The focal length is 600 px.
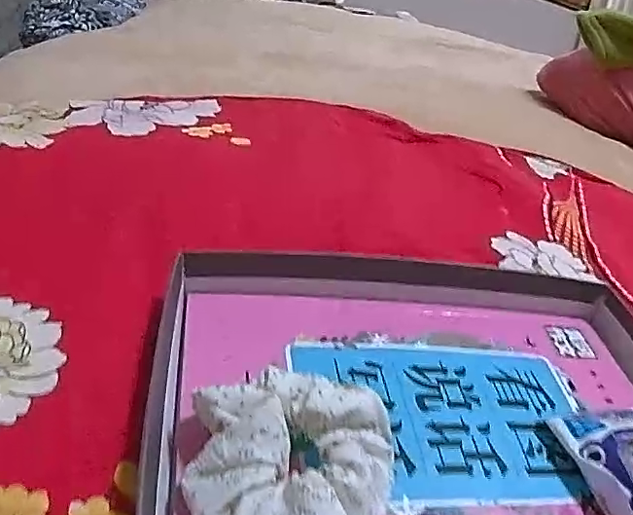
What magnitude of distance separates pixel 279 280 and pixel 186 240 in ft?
0.254

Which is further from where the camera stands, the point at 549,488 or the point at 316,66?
the point at 316,66

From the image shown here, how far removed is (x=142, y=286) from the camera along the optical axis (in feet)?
1.165

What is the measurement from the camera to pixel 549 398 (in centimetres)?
32.8

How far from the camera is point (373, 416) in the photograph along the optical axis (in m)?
0.257

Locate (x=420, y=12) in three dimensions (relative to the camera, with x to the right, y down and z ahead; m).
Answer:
(0.505, -1.191, 2.653)

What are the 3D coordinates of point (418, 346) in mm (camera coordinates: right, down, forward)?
(61, 51, 351)

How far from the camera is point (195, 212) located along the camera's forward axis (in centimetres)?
43.6

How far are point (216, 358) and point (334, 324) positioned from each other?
0.260ft

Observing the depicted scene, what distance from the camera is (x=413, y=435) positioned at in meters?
0.284

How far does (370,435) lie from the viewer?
0.255 metres

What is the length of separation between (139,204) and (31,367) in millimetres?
184

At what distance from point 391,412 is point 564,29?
3.028 meters

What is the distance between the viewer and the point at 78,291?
0.341 metres

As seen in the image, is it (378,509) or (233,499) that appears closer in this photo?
(233,499)

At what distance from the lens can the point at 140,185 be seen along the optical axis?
1.516ft

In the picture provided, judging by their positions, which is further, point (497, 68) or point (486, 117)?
point (497, 68)

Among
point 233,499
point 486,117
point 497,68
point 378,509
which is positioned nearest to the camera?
point 233,499

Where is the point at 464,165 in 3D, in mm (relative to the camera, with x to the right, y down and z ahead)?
(146, -98, 585)

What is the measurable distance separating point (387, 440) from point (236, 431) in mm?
71

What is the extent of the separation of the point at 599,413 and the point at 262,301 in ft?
0.692

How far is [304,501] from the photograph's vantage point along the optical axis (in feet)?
0.661

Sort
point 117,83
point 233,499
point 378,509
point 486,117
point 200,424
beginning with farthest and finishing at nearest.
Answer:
point 486,117 > point 117,83 > point 200,424 > point 378,509 > point 233,499
